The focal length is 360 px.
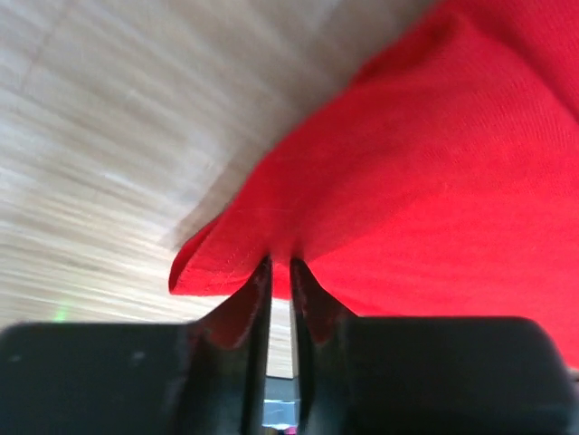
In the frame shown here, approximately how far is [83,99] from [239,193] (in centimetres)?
4.8

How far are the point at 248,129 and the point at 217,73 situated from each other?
0.017 m

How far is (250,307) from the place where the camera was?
9.0cm

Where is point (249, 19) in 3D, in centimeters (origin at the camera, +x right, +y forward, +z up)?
(-0.8, 6.7, 3.8)

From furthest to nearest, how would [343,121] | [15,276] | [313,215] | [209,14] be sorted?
[15,276] > [313,215] > [343,121] > [209,14]

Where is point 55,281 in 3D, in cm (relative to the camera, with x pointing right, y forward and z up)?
(-10.6, 15.8, -2.8)

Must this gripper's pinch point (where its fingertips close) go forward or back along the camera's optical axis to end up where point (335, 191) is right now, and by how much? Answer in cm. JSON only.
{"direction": "back", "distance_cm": 3.8}

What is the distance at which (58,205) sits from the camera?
11.2cm

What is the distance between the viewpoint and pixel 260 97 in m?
0.083

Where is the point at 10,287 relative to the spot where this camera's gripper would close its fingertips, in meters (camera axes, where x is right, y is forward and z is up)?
(-0.125, 0.012, -0.013)

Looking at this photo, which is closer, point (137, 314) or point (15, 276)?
point (15, 276)

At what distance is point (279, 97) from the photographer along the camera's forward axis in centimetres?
8.3

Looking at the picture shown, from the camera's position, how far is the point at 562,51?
7.4 cm

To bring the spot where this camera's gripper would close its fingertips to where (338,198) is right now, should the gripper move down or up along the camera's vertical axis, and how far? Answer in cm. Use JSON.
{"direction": "up", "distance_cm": 2.5}

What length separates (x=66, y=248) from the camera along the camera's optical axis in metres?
0.135

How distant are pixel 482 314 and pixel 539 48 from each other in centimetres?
17.9

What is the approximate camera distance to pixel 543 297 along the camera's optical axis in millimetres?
191

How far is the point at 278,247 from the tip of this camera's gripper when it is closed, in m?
0.015

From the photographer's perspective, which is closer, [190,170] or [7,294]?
[190,170]

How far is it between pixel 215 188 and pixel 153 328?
7.9cm

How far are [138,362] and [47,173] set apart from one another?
91 mm

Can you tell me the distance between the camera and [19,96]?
0.078 metres

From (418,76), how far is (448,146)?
0.084ft

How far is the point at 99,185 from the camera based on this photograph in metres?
0.105

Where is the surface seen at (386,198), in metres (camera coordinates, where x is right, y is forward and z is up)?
(0.031, 0.114, 0.007)

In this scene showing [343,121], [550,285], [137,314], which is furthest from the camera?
[137,314]

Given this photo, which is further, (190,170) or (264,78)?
(190,170)
